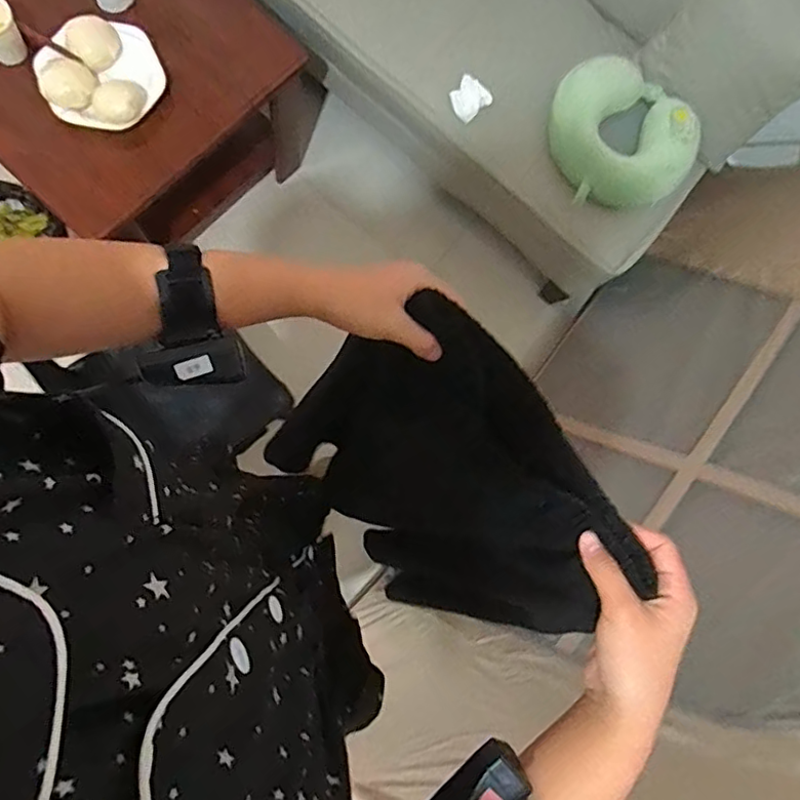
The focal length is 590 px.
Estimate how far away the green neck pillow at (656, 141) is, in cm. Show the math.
Endpoints: (547, 132), (701, 132)
Actual size ≈ 30.2 cm
Size in pixels = 701 − 547 = 154 px
Distance from the camera = focal length × actual size ÷ size in pixels = 590 × 30.2 ÷ 154 = 115.7 cm
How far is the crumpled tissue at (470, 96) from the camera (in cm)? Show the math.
Endpoints: (483, 84), (454, 113)
Actual size ≈ 8.1 cm
Size in pixels = √((483 − 454)² + (113 − 84)²) = 41 px
Distance from the camera = focal length × actual size ÷ size in pixels = 590 × 8.1 ÷ 41 = 116.6 cm
